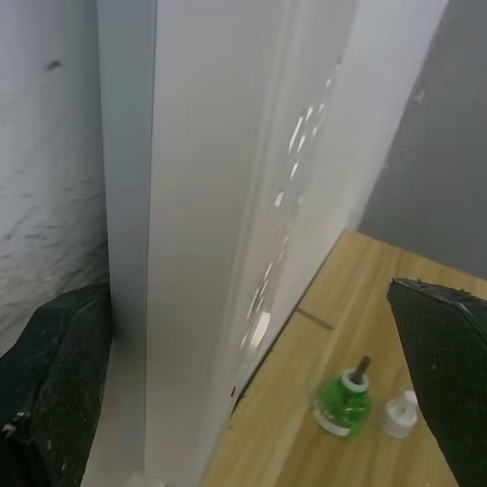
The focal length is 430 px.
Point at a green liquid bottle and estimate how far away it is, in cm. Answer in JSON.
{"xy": [342, 401], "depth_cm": 33.2}
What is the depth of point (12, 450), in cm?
5.8
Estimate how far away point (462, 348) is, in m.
0.071
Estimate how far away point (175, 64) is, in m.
0.062
